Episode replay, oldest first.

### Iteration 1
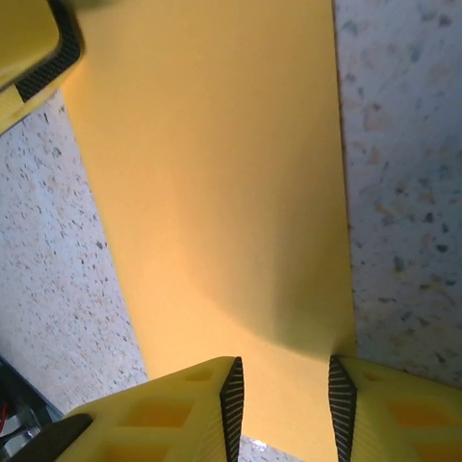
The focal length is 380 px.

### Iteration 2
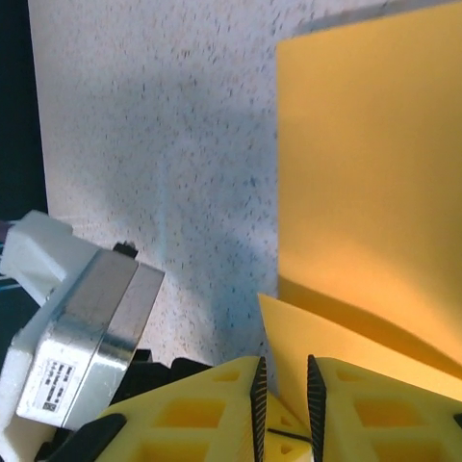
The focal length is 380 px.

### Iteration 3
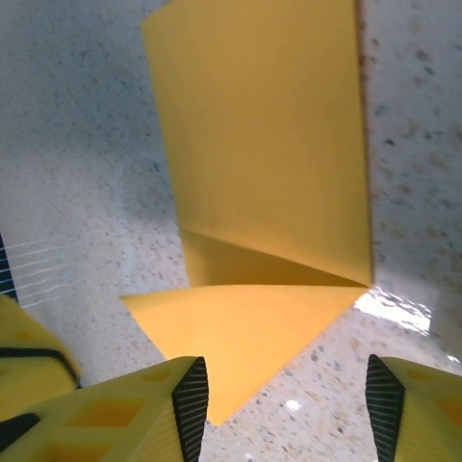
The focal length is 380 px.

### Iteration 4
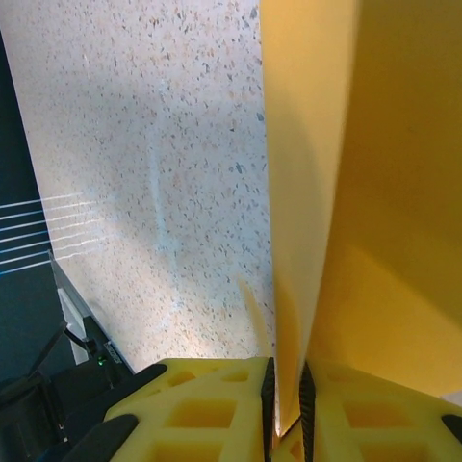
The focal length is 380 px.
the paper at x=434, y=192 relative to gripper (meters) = 0.037 right, then 0.040 up, then 0.022 forward
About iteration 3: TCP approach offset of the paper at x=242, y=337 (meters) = 0.054
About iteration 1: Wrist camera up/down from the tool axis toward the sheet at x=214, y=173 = up
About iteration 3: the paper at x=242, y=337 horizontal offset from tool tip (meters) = 0.018 left
